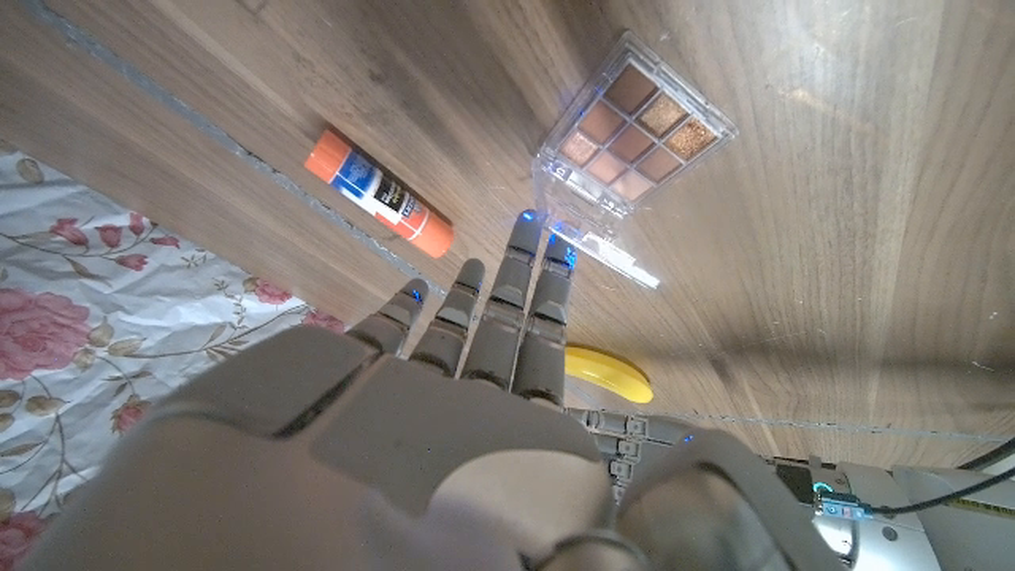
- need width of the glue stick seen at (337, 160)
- Maybe 2.7 cm.
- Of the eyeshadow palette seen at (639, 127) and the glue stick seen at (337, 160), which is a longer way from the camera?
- The glue stick lies farther out.
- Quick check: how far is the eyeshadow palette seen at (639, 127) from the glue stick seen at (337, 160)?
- Looks like 18.1 cm.
